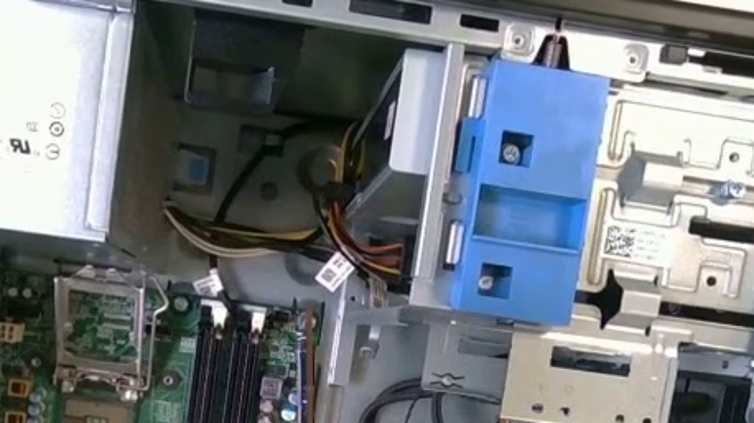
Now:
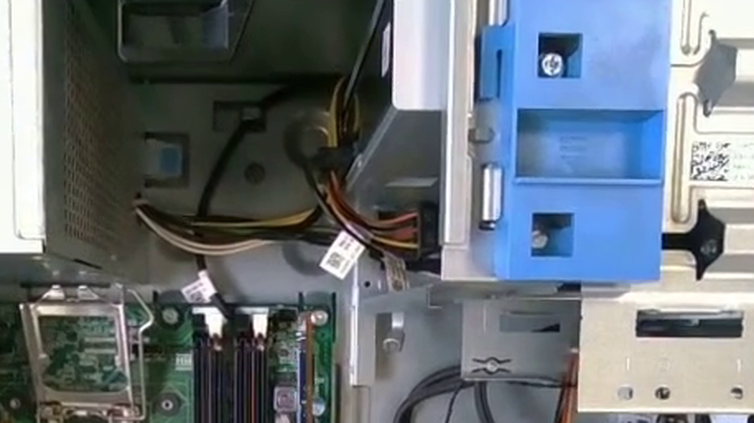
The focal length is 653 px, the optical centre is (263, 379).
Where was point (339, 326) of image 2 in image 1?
[325, 332]
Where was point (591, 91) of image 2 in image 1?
[536, 178]
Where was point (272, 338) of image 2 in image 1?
[266, 334]
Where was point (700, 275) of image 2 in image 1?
[603, 326]
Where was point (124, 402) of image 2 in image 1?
[131, 373]
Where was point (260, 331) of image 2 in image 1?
[257, 327]
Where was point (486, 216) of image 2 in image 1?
[448, 260]
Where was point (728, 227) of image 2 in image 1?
[625, 292]
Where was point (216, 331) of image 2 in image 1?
[219, 322]
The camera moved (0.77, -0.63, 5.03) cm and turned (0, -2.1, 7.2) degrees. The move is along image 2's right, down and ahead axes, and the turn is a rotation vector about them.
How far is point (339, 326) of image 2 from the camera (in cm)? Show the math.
In image 1: (325, 332)
Lens distortion: small
With the camera's turn undone = (325, 332) rotated by (0, 2.1, -7.2) degrees = (343, 323)
Parallax in x = 343 - 339 = 4 px, too small to triangulate
Estimated depth ≈ 32.7 cm
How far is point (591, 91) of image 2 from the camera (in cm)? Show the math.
In image 1: (536, 178)
Lens distortion: small
With the camera's turn undone = (536, 178) rotated by (0, 2.1, -7.2) degrees = (537, 140)
Parallax in x = 537 - 591 = -54 px
Pixels from centre = 537 - 263 = 274 px
Depth = (focal length * move right - pixels from centre * move ahead) / parallax = (653 * 0.77 - 274 * 5.03) / (-54) = (502.81 - 1378.22) / (-54) = -875.41 / (-54) = 16.2 cm
